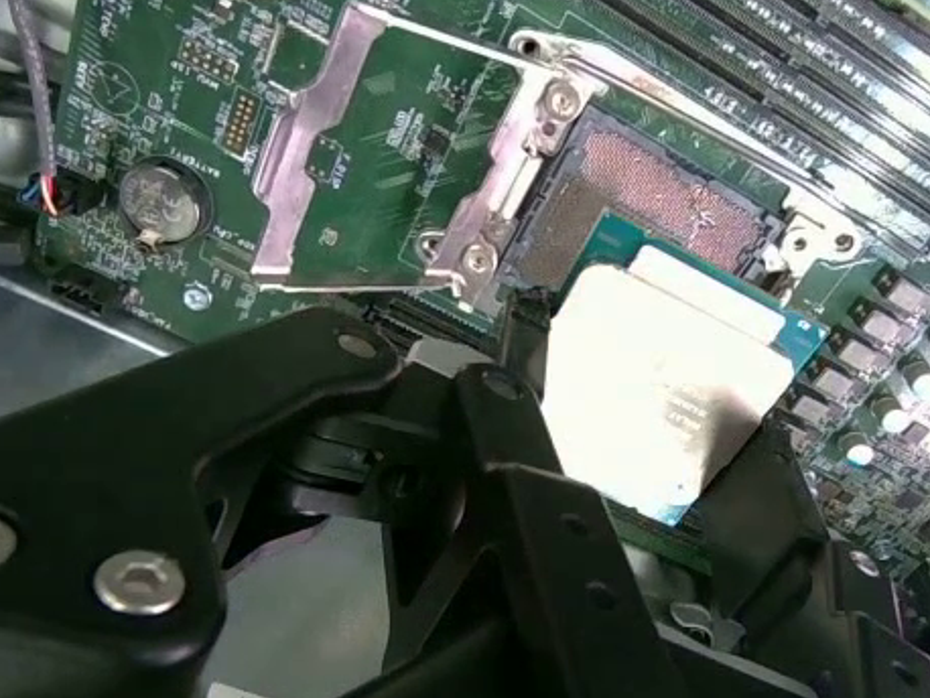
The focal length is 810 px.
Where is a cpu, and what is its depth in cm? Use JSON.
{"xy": [679, 380], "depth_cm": 14.7}
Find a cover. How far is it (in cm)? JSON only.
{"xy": [512, 165], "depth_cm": 19.8}
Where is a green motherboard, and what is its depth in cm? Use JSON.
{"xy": [139, 84], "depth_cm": 19.4}
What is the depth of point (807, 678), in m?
0.10
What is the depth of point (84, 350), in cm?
21.5
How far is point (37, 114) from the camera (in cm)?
17.9
